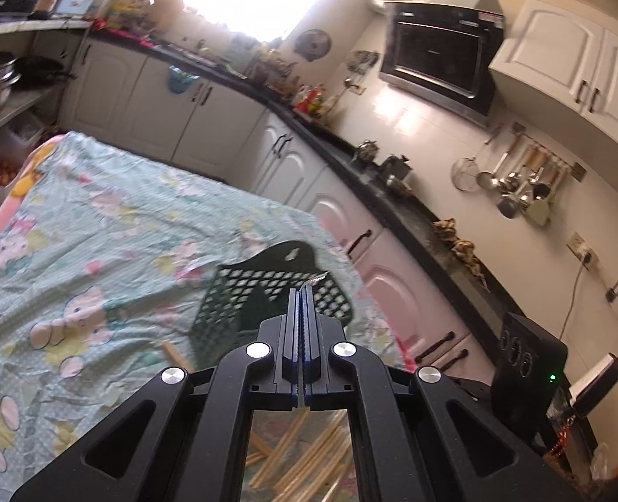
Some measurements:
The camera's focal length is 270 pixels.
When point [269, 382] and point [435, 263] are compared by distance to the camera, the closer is point [269, 382].
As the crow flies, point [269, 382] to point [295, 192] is 112.6 cm.
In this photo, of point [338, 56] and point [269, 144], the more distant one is point [338, 56].
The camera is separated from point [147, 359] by 24.3 cm.
